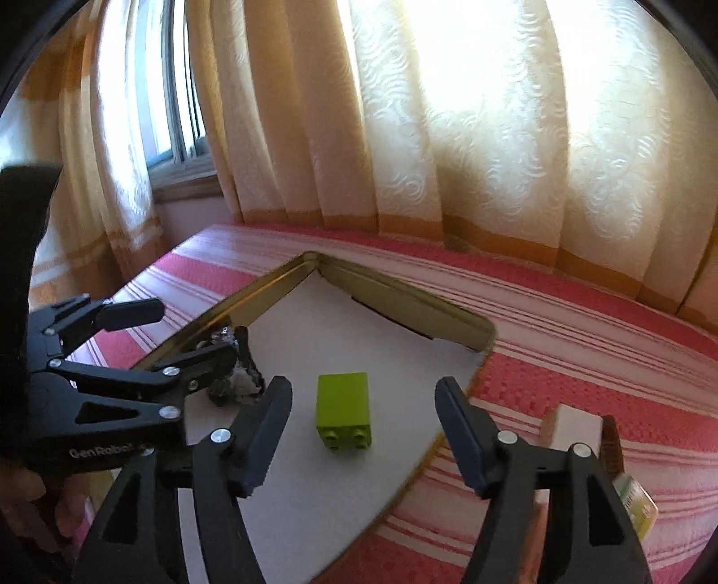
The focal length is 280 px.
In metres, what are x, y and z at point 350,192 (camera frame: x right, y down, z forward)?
(-0.016, -0.165, 0.361)

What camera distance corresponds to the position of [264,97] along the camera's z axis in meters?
0.29

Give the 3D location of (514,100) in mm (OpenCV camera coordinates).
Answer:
(158, -217, 191)

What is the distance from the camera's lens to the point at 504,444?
0.223 ft

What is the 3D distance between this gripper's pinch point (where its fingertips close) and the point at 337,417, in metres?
0.04

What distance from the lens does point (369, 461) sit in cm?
15.5

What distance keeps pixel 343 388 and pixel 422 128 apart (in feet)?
0.93

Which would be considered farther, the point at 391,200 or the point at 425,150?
the point at 391,200

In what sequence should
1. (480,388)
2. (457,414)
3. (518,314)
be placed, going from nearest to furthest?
(457,414) → (480,388) → (518,314)

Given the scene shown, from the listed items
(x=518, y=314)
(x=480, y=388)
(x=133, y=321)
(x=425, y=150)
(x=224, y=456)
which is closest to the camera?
(x=224, y=456)

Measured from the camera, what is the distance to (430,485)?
14.3 cm

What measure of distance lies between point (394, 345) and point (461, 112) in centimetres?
28.6

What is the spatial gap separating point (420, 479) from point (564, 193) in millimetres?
323

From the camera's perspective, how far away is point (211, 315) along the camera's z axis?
0.21 metres

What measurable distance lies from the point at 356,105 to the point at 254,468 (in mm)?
359

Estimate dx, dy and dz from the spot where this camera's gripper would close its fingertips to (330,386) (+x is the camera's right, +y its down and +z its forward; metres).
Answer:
(-0.020, 0.011, 0.036)

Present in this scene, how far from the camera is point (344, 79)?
24.5cm

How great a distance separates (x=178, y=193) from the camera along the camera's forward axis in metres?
0.60

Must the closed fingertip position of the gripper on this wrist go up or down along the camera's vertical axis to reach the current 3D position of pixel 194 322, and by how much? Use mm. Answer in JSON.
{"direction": "up", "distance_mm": 26}

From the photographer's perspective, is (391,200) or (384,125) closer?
(384,125)

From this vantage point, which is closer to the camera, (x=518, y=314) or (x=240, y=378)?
(x=240, y=378)

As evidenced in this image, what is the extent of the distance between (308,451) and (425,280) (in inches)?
8.71

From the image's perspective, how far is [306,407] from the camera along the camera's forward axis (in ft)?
0.61

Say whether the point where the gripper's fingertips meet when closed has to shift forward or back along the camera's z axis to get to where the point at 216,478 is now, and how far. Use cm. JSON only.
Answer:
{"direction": "back", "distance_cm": 7.4}

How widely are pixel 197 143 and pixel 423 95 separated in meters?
0.72

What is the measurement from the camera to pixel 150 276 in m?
0.38

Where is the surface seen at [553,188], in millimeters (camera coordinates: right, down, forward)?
(217, -137, 235)
